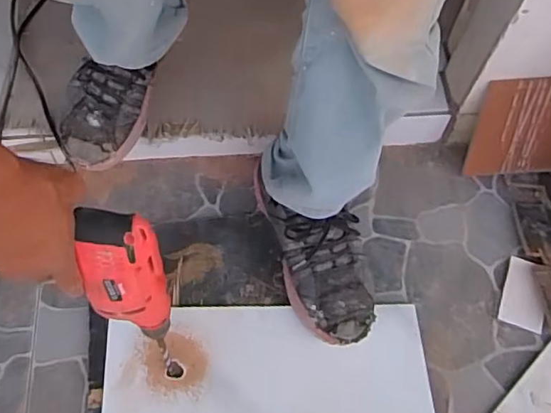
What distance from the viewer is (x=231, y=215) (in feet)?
2.660

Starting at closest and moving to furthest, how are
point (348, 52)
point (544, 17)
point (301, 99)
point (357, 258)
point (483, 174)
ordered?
point (348, 52)
point (301, 99)
point (544, 17)
point (357, 258)
point (483, 174)

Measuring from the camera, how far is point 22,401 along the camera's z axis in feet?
2.234

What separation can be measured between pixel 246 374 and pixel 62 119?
0.402 metres

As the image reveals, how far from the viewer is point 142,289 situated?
0.500 metres

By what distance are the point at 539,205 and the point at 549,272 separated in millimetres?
112

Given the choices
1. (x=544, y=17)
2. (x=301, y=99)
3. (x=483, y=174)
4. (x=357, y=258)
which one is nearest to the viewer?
(x=301, y=99)

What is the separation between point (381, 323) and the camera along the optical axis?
0.746 metres

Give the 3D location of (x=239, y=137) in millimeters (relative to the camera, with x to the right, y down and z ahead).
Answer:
(-54, -95, 774)

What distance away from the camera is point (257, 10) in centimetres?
86.9

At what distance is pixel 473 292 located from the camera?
784 mm

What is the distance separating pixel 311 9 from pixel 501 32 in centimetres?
28.9

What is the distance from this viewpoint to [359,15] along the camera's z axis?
1.453 ft

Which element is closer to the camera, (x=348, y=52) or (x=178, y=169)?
(x=348, y=52)

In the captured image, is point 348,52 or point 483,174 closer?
point 348,52

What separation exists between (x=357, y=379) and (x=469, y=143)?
0.363 m

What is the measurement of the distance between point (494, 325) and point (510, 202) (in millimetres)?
183

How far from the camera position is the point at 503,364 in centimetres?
75.0

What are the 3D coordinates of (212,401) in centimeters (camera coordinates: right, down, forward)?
(-7.9, 23.7, 68.2)

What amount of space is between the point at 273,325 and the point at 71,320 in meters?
0.267

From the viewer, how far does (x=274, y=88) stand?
0.816 meters

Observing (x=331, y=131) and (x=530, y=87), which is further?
(x=530, y=87)

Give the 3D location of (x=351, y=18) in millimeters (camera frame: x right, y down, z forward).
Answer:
(56, -146, 446)
